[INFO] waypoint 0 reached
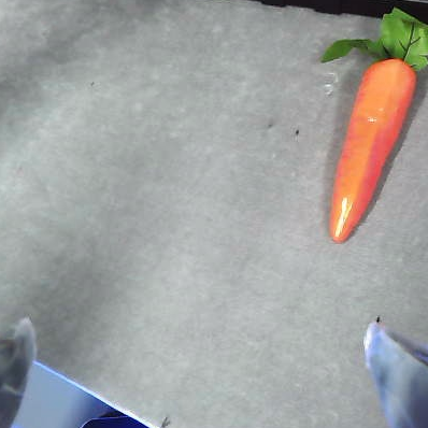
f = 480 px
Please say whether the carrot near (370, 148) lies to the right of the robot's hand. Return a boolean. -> True
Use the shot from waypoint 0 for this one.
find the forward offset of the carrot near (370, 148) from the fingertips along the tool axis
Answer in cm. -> 22.9 centimetres.
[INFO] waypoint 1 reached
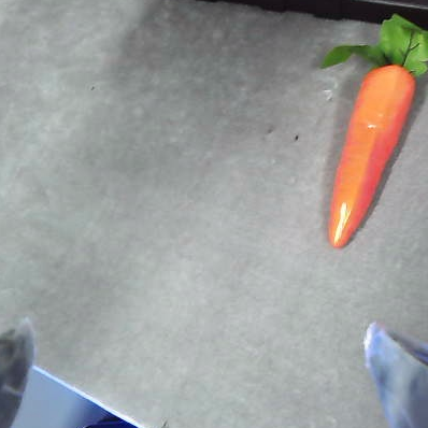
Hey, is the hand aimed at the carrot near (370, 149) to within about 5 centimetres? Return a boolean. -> False
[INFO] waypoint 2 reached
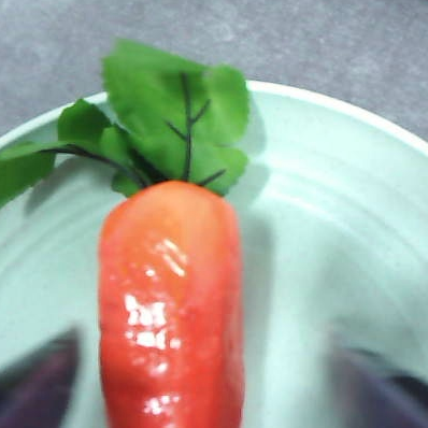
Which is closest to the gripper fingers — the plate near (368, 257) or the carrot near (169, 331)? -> The carrot.
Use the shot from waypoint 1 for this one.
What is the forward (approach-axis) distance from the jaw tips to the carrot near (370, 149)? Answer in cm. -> 23.1 centimetres.
